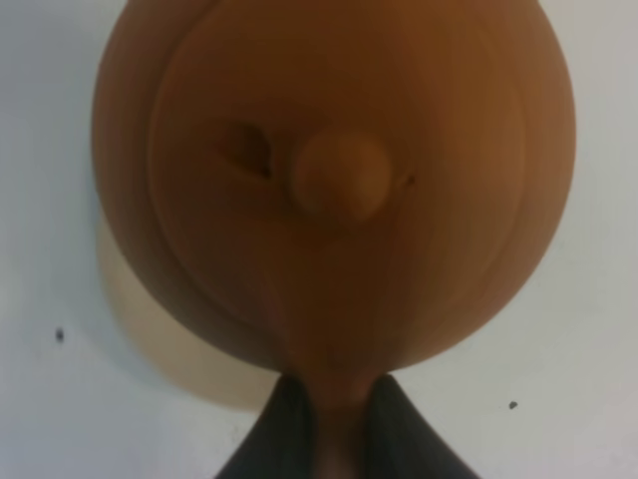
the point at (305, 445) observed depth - 9.8 centimetres.
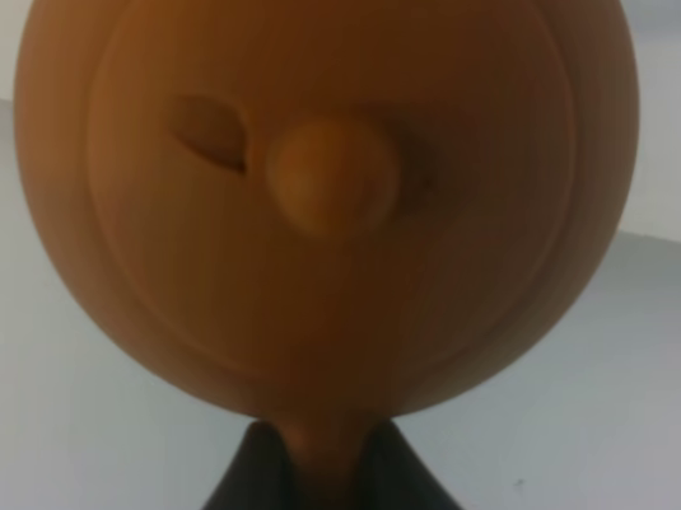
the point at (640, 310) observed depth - 31.3 centimetres.
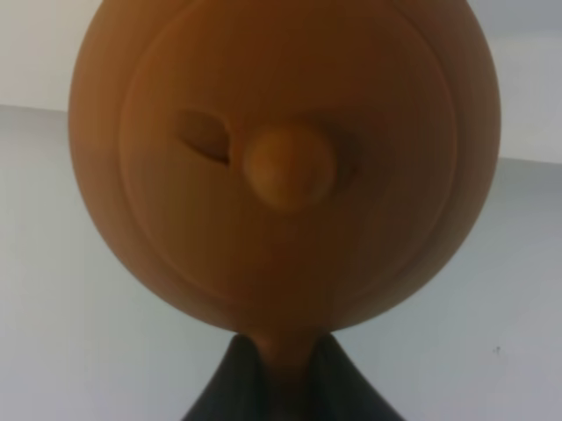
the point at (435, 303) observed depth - 30.4 centimetres.
